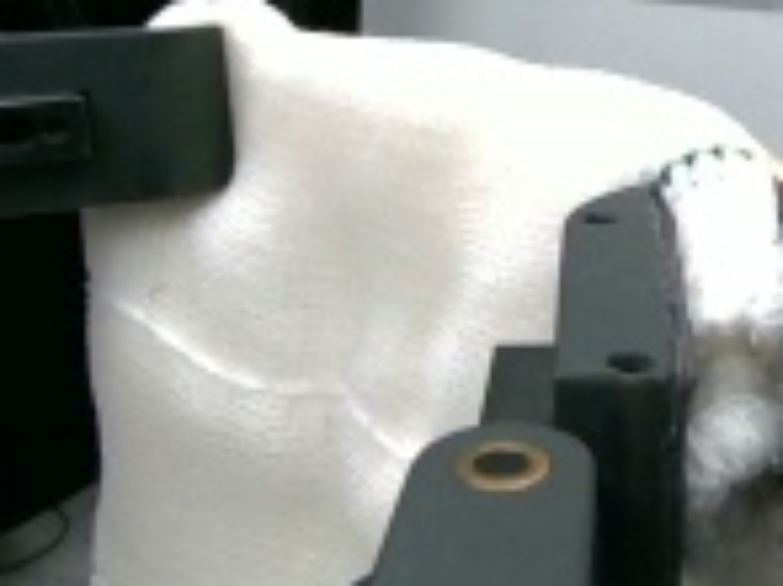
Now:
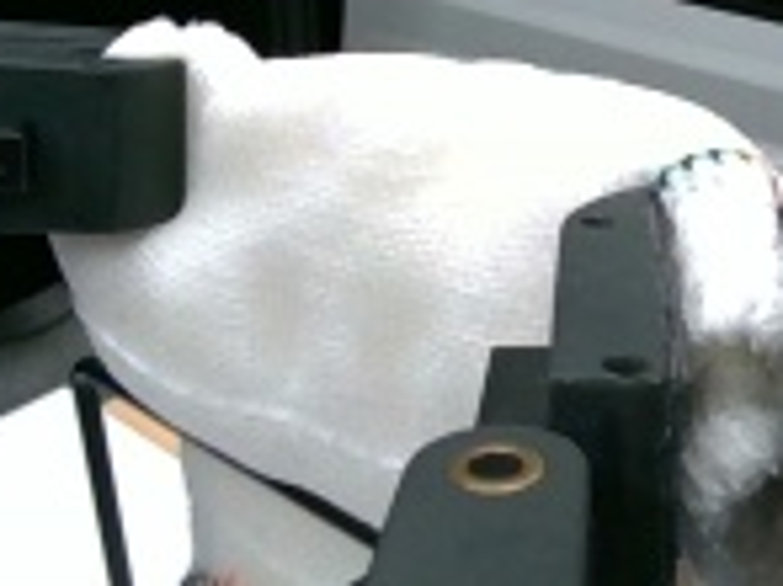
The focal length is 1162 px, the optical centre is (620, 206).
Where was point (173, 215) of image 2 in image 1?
moved
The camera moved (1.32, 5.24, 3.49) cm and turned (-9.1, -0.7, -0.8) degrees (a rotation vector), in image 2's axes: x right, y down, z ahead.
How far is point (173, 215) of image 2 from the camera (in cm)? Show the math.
Match in image 1: it moved, so can't triangulate
Estimated depth ≈ 16.3 cm
